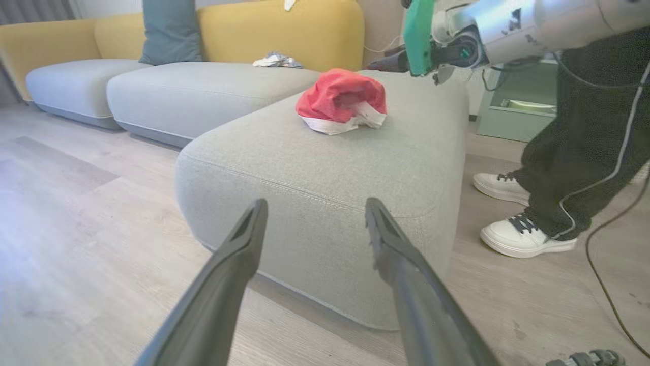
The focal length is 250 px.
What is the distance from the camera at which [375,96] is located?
0.469m

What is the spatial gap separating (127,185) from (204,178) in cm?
80.3

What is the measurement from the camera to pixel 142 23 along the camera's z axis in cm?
168.5

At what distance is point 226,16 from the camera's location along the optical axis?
4.653 ft

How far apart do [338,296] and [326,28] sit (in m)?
1.263

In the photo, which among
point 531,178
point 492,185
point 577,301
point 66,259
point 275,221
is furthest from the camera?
point 492,185

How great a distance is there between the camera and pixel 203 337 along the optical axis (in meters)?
0.061

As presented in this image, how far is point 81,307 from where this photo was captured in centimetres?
57.2

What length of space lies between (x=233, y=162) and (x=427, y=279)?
1.416ft

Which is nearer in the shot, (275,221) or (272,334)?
(275,221)

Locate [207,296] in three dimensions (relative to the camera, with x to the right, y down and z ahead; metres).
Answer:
(-0.033, 0.032, 0.070)

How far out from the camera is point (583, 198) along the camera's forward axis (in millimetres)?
609

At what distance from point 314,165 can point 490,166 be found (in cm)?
110.1

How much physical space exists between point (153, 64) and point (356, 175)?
5.920 ft

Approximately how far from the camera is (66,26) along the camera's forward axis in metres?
1.851

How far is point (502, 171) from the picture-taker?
1.132 metres

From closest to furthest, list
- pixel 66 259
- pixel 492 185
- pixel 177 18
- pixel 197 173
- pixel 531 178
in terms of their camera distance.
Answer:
pixel 197 173, pixel 66 259, pixel 531 178, pixel 492 185, pixel 177 18

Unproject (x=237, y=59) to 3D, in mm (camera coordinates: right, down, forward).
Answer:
(-547, -767, 1517)

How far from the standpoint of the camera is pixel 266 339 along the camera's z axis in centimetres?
52.6

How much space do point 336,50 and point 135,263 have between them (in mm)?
1241

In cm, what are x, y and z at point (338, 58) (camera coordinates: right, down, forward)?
(7.0, -66.1, 130.5)

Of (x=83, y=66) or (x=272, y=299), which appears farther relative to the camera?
(x=83, y=66)

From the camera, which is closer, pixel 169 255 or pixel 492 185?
pixel 169 255
